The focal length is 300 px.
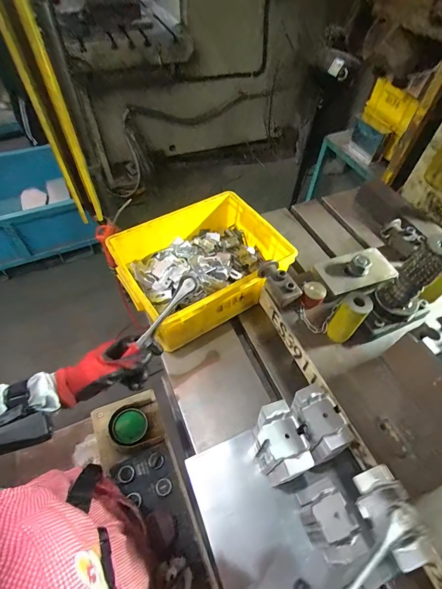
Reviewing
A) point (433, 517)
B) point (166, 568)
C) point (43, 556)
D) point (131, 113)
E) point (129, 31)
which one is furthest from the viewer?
point (131, 113)

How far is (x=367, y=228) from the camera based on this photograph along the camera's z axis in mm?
938

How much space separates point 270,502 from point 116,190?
2652mm

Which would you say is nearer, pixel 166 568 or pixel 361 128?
pixel 166 568

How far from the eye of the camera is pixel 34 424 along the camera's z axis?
1.235ft

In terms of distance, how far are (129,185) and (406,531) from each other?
2724 mm

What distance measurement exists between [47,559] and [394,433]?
1.445 ft

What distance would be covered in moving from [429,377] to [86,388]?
0.498m

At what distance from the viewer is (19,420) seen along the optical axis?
0.376m

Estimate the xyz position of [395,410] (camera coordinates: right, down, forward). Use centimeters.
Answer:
(26.4, 17.6, 46.2)

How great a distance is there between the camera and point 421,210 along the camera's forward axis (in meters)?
0.862

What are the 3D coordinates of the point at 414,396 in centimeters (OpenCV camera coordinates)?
(29.1, 15.3, 45.6)

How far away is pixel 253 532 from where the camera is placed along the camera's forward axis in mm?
477

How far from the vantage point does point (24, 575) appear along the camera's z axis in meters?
0.209

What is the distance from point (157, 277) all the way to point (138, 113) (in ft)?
7.746

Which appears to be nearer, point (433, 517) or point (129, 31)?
point (433, 517)

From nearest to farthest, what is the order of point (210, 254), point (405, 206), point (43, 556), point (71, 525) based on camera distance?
point (43, 556)
point (71, 525)
point (210, 254)
point (405, 206)

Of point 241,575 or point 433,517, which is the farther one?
point 241,575

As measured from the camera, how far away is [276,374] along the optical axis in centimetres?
63.2

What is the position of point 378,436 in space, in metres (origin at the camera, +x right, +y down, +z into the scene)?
(0.229, 0.205, 0.440)

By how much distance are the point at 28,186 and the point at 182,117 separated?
1.323 metres

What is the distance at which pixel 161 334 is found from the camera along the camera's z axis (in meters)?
0.624

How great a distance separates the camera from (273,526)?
477mm
